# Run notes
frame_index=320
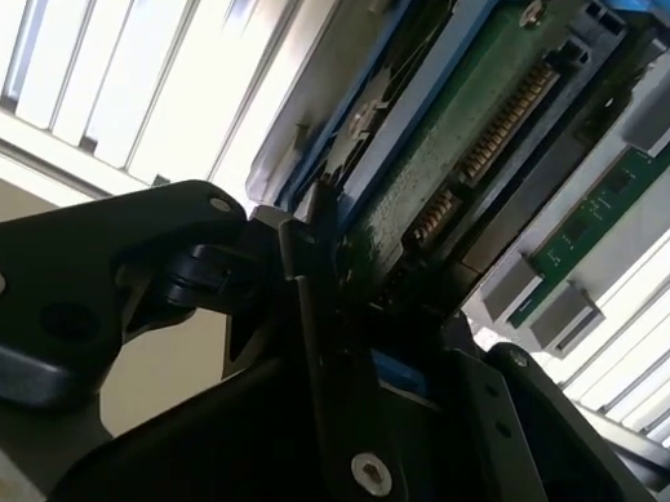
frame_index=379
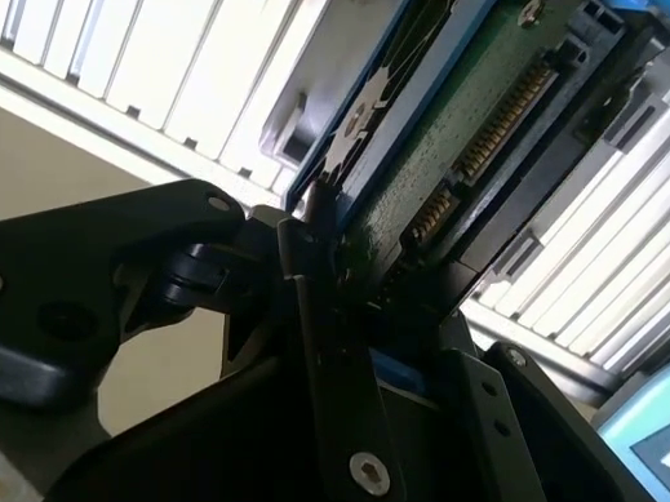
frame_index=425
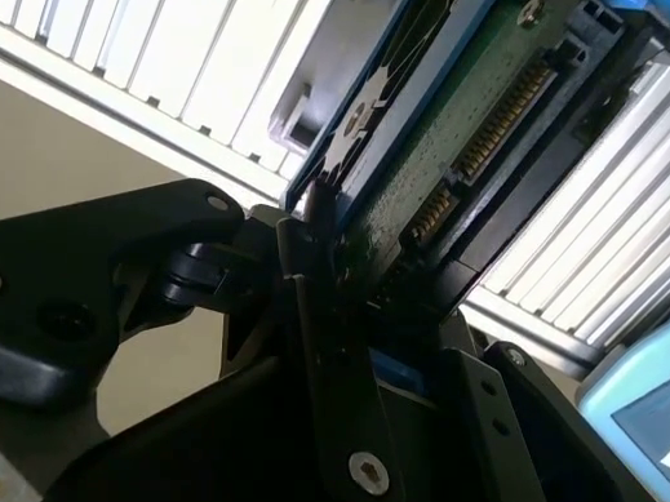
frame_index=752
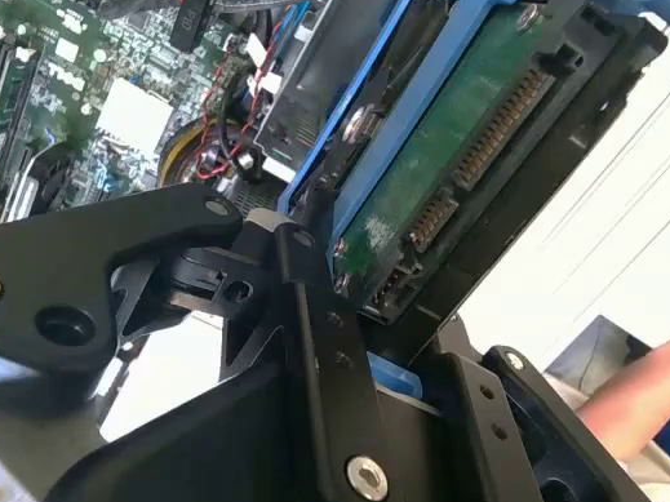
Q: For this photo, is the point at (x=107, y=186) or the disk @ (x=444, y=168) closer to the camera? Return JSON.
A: {"result": "disk @ (x=444, y=168)"}
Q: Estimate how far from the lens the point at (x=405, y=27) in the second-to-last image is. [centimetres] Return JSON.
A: {"result_cm": 16.5}
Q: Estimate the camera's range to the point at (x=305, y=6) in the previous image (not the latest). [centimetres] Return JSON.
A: {"result_cm": 33.2}
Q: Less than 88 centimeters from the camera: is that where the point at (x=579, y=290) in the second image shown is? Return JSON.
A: {"result": true}
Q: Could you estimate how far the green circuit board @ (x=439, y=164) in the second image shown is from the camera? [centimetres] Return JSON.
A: {"result_cm": 10.7}
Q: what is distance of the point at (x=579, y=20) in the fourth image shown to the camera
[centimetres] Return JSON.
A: {"result_cm": 8.8}
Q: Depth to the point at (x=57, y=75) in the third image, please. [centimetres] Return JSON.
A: {"result_cm": 35.7}
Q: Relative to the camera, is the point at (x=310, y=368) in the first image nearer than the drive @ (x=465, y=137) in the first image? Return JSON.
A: {"result": true}
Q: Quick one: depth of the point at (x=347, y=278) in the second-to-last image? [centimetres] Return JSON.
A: {"result_cm": 12.1}
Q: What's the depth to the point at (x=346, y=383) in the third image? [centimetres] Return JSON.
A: {"result_cm": 8.1}
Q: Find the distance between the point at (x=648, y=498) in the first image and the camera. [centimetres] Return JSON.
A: {"result_cm": 8.9}
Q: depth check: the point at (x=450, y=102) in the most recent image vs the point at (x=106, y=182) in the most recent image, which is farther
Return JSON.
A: {"result": "point at (x=106, y=182) in the most recent image"}
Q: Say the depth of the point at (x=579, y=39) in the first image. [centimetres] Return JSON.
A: {"result_cm": 9.1}
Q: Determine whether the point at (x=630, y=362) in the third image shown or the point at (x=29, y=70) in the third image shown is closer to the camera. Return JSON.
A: {"result": "point at (x=29, y=70) in the third image shown"}
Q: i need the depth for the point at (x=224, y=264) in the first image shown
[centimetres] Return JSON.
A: {"result_cm": 10.5}
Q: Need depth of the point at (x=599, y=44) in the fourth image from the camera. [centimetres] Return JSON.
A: {"result_cm": 8.9}
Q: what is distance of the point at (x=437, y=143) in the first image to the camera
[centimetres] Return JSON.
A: {"result_cm": 11.3}
